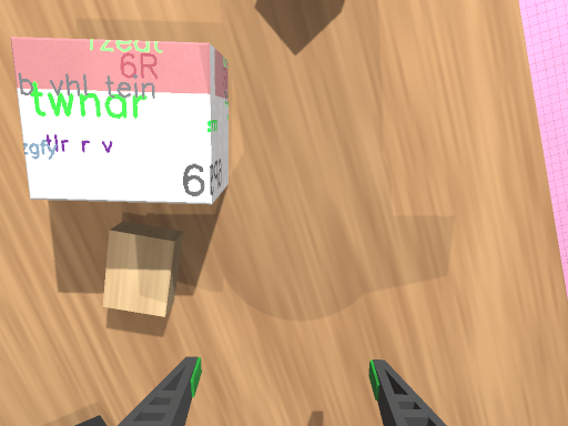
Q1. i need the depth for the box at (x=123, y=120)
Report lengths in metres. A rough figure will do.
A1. 0.14 m.

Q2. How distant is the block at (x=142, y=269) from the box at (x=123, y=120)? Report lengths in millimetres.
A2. 77 mm.

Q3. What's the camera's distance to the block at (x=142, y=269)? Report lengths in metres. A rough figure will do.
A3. 0.19 m.

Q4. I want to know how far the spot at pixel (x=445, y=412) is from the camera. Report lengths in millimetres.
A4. 229 mm.

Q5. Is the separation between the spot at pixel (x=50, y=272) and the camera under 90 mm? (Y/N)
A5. N.

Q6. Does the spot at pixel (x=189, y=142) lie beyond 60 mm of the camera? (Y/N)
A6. Y.

